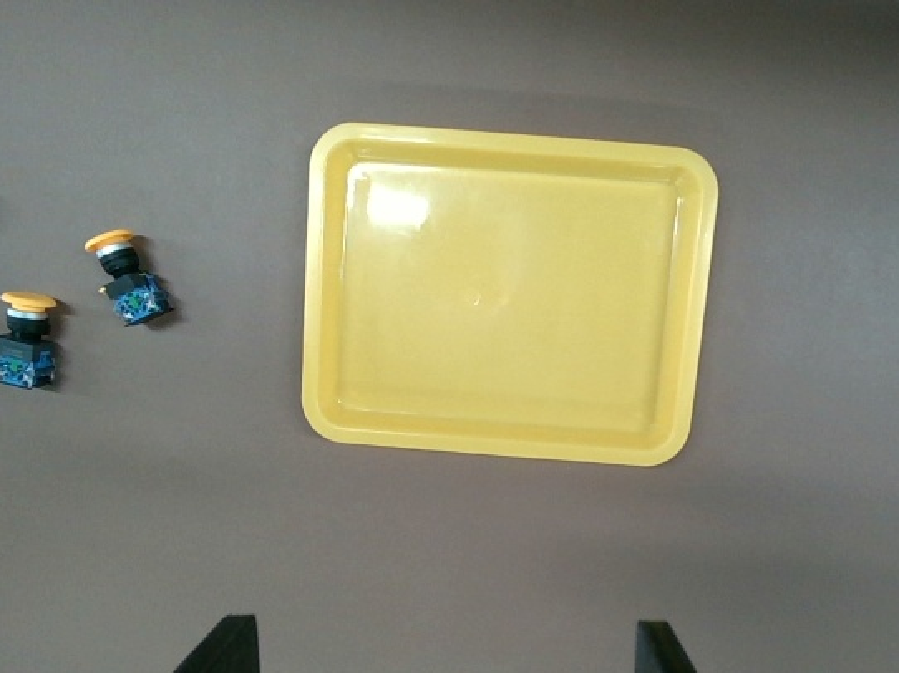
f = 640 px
Aligning the TCP with the yellow tray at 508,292 requires a shift to the right.
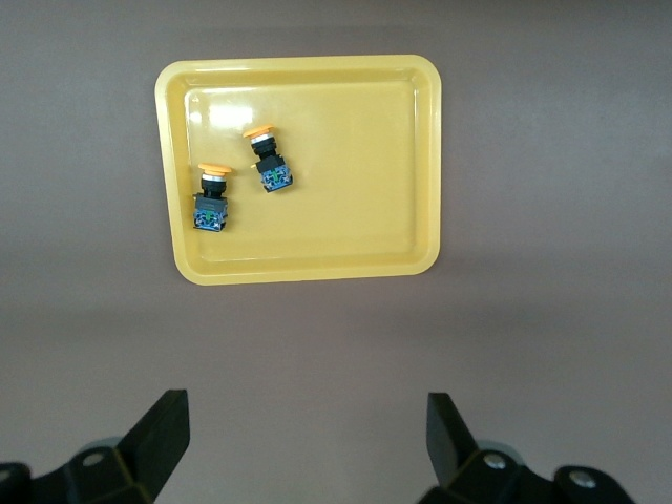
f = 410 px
Aligning the TCP with the yellow tray at 357,158 requires a shift to the right.
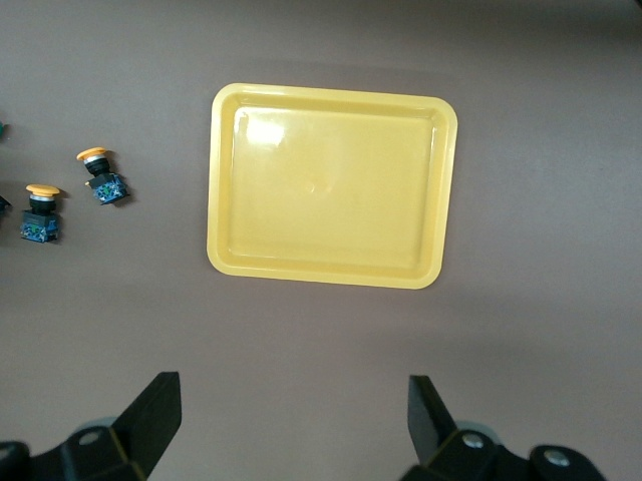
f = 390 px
Aligning the TCP with the yellow tray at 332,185 requires a shift to the right.
